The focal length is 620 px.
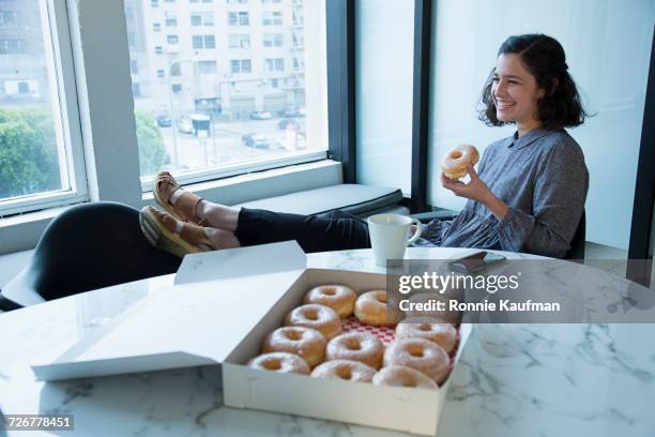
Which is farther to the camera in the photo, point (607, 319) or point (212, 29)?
point (212, 29)

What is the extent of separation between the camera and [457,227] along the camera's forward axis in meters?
2.18

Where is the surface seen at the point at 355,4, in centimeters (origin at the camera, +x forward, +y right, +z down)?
(361, 16, -124)

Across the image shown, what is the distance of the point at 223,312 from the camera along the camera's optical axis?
1065mm

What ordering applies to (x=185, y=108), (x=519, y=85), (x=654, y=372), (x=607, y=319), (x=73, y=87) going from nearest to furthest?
(x=654, y=372) < (x=607, y=319) < (x=519, y=85) < (x=73, y=87) < (x=185, y=108)

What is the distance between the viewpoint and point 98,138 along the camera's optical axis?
268 cm

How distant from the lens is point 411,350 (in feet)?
3.17

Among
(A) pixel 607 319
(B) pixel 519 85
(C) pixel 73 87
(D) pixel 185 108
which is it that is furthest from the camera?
(D) pixel 185 108

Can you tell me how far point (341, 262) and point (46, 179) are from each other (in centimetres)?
182

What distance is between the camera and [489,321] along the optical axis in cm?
120

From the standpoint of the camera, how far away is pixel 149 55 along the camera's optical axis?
297 cm

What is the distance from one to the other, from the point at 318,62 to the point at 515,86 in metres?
1.92

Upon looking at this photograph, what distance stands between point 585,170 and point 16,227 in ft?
7.18

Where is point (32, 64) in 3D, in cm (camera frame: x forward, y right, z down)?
(261, -124, -64)

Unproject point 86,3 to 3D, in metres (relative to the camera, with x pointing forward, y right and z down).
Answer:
(2.55, -0.99, -0.88)

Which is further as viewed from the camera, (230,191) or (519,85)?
(230,191)

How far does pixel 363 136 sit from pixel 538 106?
1.78 meters

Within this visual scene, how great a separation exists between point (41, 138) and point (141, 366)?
6.75 ft

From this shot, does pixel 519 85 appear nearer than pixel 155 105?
Yes

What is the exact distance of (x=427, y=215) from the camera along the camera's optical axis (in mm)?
2309

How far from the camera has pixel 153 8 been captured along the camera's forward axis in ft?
9.71

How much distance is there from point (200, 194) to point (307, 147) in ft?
3.17

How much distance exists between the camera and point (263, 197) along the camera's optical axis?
3467 millimetres
